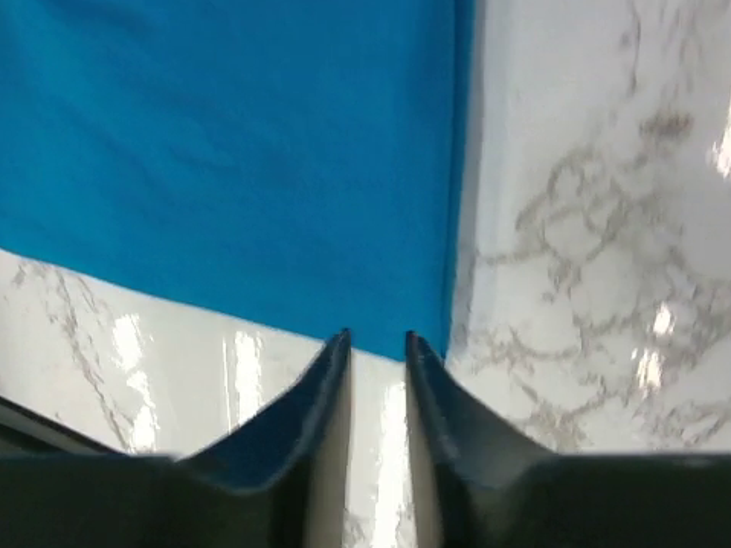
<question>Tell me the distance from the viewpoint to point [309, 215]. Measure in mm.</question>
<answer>Looks like 216mm.</answer>
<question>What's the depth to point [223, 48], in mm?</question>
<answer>Roughly 205mm.</answer>
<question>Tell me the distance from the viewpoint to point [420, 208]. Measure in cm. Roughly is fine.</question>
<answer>Depth: 19cm.</answer>
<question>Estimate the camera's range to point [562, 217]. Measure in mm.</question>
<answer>It's 184mm away.</answer>
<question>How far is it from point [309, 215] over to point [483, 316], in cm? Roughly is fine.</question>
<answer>Roughly 7cm.</answer>
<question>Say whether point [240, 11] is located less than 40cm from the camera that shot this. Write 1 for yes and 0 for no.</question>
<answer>1</answer>
